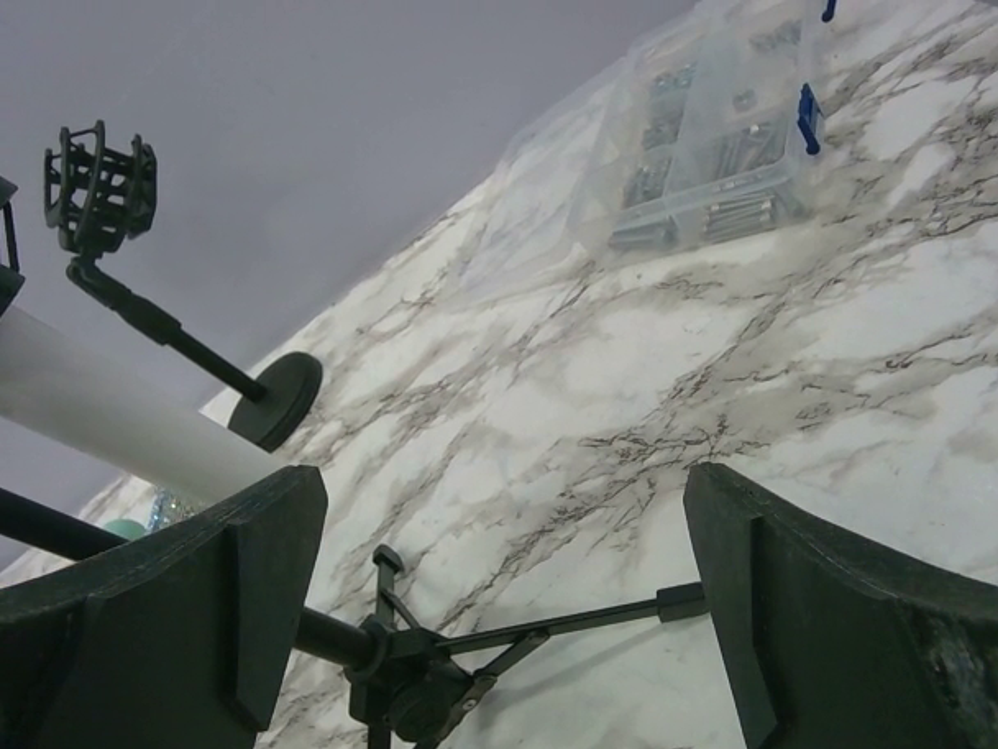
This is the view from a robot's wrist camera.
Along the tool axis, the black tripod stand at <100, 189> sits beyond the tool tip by 31.2 centimeters.
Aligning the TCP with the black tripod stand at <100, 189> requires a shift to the left.
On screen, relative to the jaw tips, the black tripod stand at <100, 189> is higher.
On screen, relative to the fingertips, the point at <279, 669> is lower.
